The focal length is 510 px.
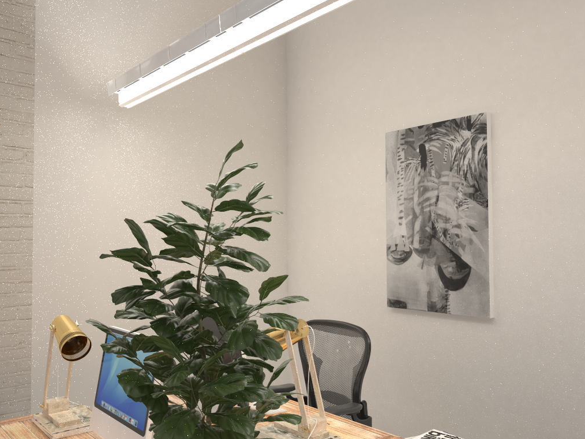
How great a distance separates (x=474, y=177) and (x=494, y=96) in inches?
18.9

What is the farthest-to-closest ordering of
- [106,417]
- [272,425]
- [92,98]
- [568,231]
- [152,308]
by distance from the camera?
[92,98], [568,231], [272,425], [106,417], [152,308]

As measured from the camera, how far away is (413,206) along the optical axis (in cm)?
331

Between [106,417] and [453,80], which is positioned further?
[453,80]

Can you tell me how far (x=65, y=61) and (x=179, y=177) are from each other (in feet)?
3.35

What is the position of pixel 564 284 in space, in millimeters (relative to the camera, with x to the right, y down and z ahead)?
(1413, 339, 2653)

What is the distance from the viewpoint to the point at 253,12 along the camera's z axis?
6.43 feet

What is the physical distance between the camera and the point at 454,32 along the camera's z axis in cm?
319

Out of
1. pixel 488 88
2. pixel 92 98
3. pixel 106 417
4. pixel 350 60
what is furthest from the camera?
pixel 350 60

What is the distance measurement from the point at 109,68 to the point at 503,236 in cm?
266

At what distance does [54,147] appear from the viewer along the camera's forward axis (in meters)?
3.10

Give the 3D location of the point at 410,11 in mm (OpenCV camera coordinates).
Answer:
(787, -1389, 3438)

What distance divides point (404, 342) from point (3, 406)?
2437 mm

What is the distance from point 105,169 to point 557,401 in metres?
2.95

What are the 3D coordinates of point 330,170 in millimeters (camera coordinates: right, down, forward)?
(291, -378, 3953)

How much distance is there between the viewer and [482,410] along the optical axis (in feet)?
9.72

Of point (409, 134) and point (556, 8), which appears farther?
point (409, 134)

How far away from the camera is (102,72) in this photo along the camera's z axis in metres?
3.32

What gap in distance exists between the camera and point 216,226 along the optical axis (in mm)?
1394

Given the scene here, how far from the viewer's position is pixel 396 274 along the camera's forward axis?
11.1ft

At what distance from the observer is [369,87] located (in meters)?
3.68

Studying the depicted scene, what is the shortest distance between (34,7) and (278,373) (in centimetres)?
288

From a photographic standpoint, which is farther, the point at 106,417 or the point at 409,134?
the point at 409,134
